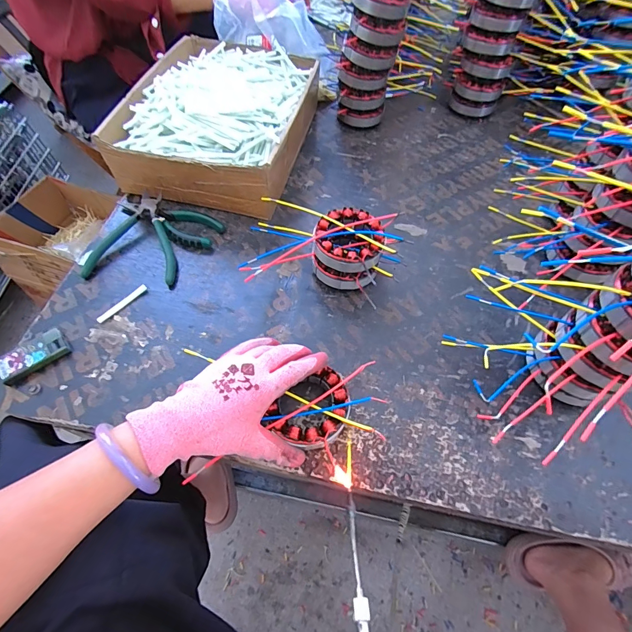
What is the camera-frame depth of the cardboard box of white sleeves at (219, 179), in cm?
57.0
